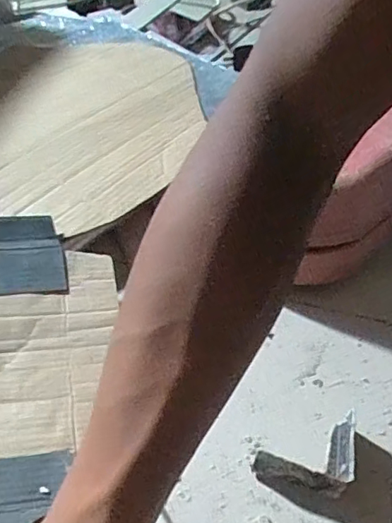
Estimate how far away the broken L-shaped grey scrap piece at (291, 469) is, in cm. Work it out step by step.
Endpoints: (251, 469), (356, 425)
True size: about 9.3 cm
Size in pixels = sqrt((356 - 251)^2 + (469 - 425)^2) = 114 px
Focal length: about 510 px
Distance from the camera = focal length * true size / size in pixels = 510 * 9.3 / 114 = 41.6 cm
